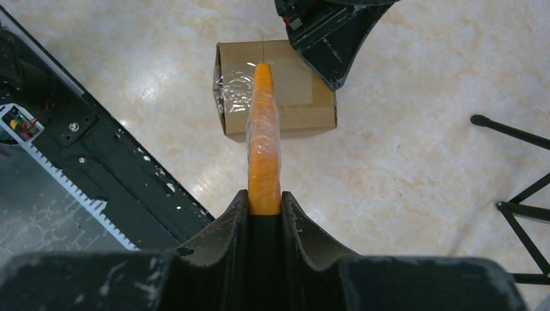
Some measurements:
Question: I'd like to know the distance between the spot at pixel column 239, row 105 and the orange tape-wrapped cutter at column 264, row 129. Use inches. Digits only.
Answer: 6

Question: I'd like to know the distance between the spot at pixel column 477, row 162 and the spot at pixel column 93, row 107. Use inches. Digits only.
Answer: 26

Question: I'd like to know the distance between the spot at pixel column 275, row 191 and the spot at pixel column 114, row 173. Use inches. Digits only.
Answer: 16

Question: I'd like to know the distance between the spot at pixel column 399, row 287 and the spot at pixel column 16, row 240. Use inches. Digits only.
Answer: 24

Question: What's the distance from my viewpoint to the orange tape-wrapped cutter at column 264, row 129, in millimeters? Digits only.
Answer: 144

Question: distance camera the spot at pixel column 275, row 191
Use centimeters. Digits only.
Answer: 13

